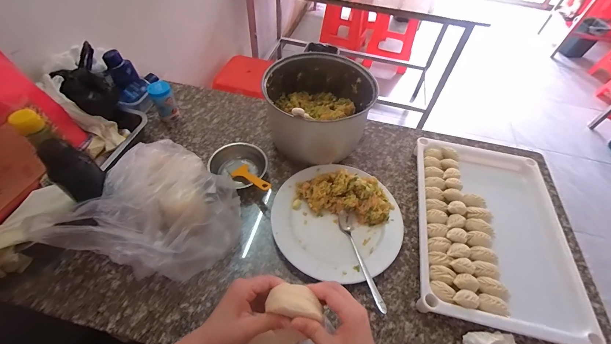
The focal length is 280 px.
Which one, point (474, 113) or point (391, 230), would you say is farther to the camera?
point (474, 113)

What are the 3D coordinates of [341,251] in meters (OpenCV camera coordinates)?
(0.066, 0.143, 0.501)

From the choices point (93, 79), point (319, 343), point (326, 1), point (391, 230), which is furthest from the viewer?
point (326, 1)

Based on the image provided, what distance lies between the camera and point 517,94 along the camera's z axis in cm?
214.2

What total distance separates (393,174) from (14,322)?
2.914ft

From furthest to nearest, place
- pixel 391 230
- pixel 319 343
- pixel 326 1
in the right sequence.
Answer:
pixel 326 1 > pixel 391 230 > pixel 319 343

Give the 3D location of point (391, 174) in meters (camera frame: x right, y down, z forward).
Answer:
(0.196, 0.005, 0.633)

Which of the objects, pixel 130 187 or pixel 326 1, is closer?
pixel 130 187

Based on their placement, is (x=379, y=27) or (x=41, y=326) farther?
(x=379, y=27)

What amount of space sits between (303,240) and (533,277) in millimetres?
417

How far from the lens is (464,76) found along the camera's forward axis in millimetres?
2274

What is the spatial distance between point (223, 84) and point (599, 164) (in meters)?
2.28

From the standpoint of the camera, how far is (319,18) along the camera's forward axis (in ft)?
8.43

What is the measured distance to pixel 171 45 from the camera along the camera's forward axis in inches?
42.95

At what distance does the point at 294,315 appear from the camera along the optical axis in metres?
0.31

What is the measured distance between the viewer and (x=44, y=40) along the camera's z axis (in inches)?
25.96

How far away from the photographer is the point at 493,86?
2219mm

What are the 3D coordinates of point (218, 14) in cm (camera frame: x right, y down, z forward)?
(-39.0, -70.6, 124.4)

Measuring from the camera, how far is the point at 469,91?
86.43 inches

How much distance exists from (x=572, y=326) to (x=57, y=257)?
844mm

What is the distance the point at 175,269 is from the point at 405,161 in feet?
1.72

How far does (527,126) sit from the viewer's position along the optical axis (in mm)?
1992

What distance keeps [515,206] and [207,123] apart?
0.74 meters
